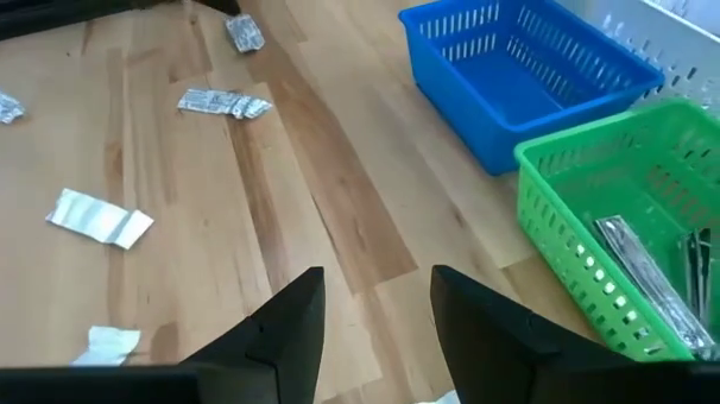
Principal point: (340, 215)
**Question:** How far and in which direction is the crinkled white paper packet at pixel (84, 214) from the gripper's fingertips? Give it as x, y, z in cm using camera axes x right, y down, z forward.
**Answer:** [-20.0, -1.8, 16.7]

